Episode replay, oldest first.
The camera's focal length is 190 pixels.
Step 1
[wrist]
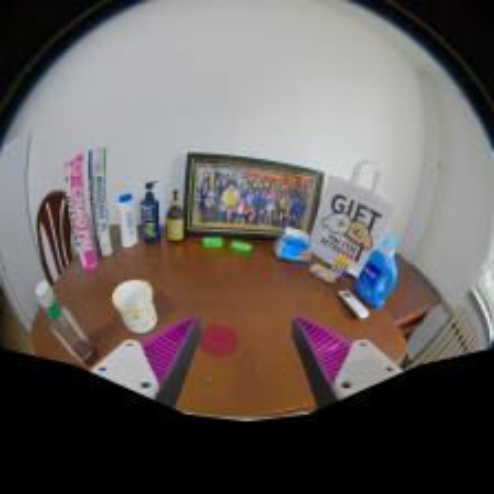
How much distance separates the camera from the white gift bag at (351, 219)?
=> Somewhere near 65.2 cm.
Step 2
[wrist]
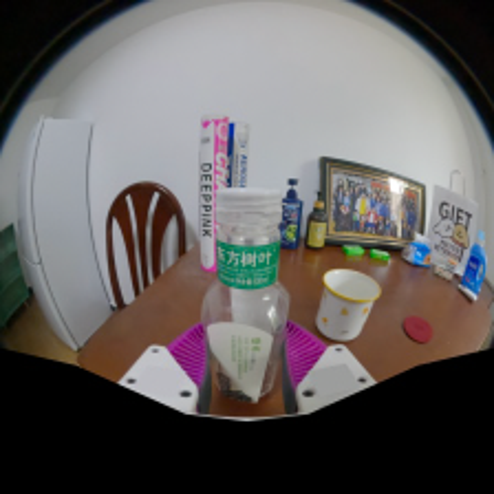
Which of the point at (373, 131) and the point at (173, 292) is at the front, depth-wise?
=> The point at (173, 292) is closer.
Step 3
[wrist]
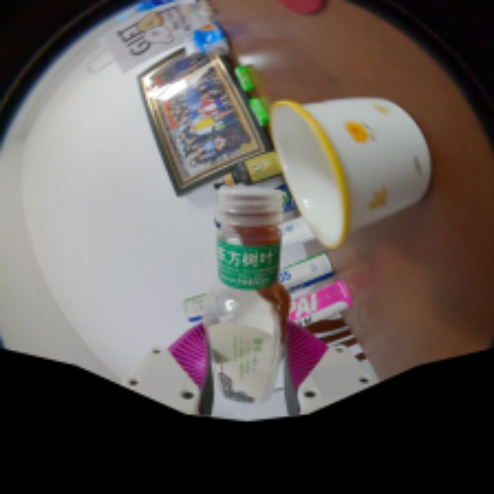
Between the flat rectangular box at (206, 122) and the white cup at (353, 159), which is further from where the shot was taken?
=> I'd go with the flat rectangular box.
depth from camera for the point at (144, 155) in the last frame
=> The point at (144, 155) in the last frame sits about 59.5 cm away.
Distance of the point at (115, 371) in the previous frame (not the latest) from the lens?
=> Its depth is about 16.8 cm.
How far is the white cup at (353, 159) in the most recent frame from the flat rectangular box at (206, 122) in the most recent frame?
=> They're about 59.6 cm apart.
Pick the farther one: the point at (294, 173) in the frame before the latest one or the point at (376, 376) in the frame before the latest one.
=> That's the point at (294, 173) in the frame before the latest one.
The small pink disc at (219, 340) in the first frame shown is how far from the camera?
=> It's 39.0 cm away.
